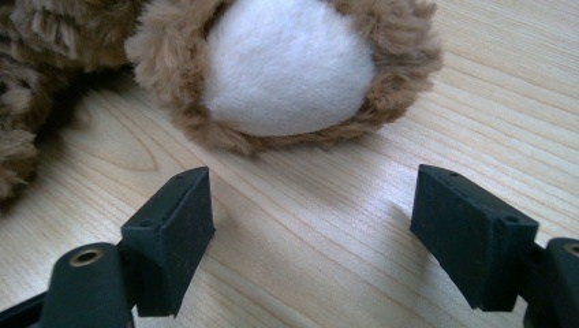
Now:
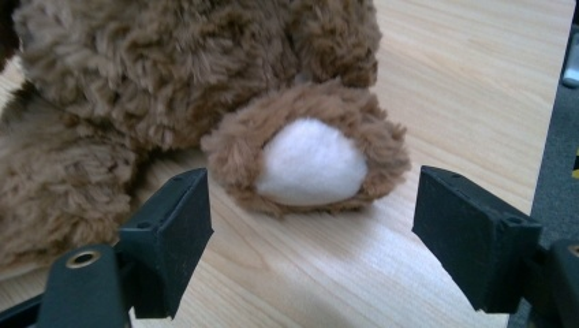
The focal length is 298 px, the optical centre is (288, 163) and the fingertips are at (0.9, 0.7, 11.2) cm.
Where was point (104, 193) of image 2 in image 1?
out of view
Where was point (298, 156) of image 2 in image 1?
[262, 47]
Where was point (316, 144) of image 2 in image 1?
[290, 25]
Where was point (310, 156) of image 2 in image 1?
[282, 47]
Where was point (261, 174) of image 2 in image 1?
[207, 82]
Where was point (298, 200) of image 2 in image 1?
[271, 125]
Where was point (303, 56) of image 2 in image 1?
out of view
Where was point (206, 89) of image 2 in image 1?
out of view
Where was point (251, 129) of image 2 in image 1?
[186, 6]
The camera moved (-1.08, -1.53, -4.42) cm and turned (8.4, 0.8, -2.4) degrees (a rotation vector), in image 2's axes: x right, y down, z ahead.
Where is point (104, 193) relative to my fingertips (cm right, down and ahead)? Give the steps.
Match in image 1: out of view, so can't triangulate
Depth by eye ≈ 13.5 cm
Right of the camera = (x - centre x) × depth / focal length = (104 - 288) × 13.5 / 298 = -8.3 cm
Down from the camera = (y - centre y) × depth / focal length = (193 - 163) × 13.5 / 298 = 1.4 cm
From the fingertips = (right, down, depth) - fingertips = (-8.3, 1.4, 13.5) - (0.9, 0.7, 11.2) = (-9.2, 0.7, 2.3) cm
Would closing now pinch that exact spot? no
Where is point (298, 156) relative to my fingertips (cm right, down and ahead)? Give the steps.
Match in image 1: (262, 47)
Lens distortion: small
Corrected for the turn = (262, 47) rotated by (-8.4, -0.8, 2.4) degrees = (263, 94)
Shift in y = 94 - 156 = -62 px
Pixels from centre = 94 - 163 = -69 px
Depth = (focal length × move down - pixels from centre × move ahead) / shift = (298 × (-1.53) - (-69) × (-4.42)) / (-62) = (-455.94 - 304.98) / (-62) = -760.92 / (-62) = 12.3 cm
Right of the camera = (x - centre x) × depth / focal length = (298 - 288) × 12.3 / 298 = 0.4 cm
Down from the camera = (y - centre y) × depth / focal length = (156 - 163) × 12.3 / 298 = -0.3 cm
From the fingertips = (right, down, depth) - fingertips = (0.4, -0.3, 12.3) - (0.9, 0.7, 11.2) = (-0.5, -1.0, 1.1) cm
Would closing now pinch that exact spot? maybe
